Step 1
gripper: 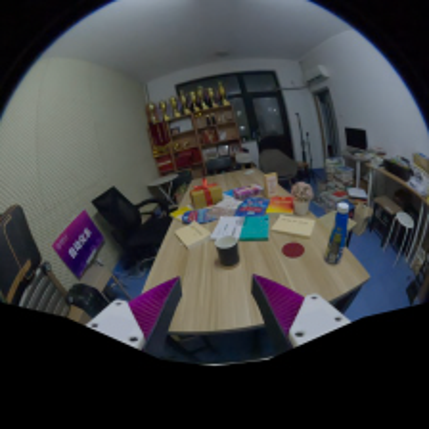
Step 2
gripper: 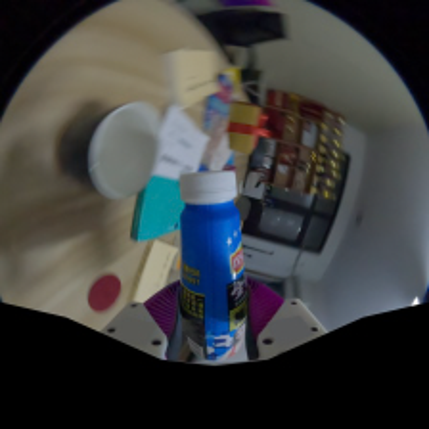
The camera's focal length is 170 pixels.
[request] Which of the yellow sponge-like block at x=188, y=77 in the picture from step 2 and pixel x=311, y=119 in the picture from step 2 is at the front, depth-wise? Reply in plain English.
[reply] The yellow sponge-like block at x=188, y=77 in the picture from step 2 is closer to the camera.
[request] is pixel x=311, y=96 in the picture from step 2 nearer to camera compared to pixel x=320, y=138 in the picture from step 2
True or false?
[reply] true
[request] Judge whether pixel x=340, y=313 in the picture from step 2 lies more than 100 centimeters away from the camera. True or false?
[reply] true
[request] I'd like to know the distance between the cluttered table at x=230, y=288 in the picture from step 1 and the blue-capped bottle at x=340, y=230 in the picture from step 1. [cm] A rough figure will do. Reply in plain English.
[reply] It's about 40 centimeters.
